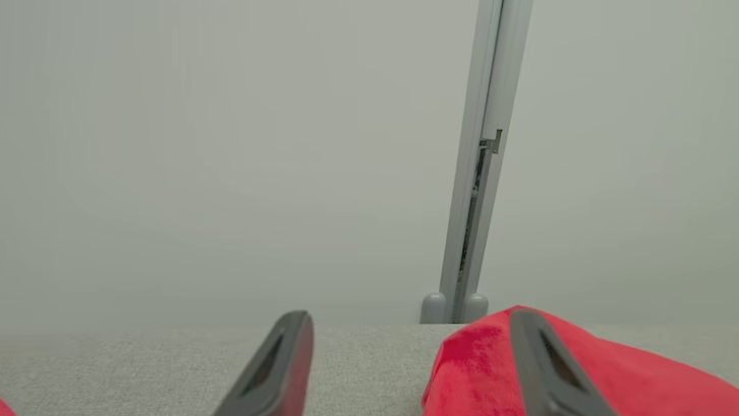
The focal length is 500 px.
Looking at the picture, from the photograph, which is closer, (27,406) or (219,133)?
(27,406)

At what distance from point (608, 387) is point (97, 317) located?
0.716m

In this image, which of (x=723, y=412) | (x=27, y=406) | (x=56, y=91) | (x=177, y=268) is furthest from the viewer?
(x=177, y=268)

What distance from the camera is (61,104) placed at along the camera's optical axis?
2.152 feet

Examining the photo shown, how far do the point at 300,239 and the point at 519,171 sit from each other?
1.101ft

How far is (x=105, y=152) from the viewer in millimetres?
676

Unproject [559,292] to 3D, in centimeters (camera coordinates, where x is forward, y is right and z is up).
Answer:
(80.1, 32.0, -13.9)

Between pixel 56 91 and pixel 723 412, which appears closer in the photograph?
pixel 723 412

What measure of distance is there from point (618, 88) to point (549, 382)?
29.07 inches

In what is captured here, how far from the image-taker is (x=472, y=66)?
2.243 feet

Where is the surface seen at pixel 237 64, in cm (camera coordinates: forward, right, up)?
(66.0, -15.8, 17.3)

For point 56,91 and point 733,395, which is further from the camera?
point 56,91

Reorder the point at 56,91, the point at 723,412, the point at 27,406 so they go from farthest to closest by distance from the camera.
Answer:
1. the point at 56,91
2. the point at 27,406
3. the point at 723,412

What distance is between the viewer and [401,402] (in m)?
0.326

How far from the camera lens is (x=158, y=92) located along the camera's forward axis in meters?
0.662

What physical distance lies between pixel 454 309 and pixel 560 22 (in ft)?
1.456

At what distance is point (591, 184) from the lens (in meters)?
0.746

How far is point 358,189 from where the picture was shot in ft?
2.360

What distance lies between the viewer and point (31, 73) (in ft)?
2.108

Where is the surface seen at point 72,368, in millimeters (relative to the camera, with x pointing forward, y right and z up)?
(364, -214, -116)

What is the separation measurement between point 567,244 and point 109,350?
64.8cm

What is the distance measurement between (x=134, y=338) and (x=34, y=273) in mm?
396

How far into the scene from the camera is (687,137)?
2.415ft
